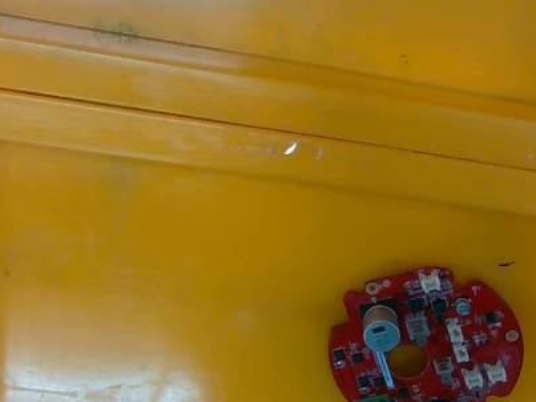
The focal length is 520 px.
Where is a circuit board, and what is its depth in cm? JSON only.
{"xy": [466, 348], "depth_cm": 24.3}
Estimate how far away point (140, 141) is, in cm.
16.1
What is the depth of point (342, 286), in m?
0.25
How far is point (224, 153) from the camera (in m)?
0.16
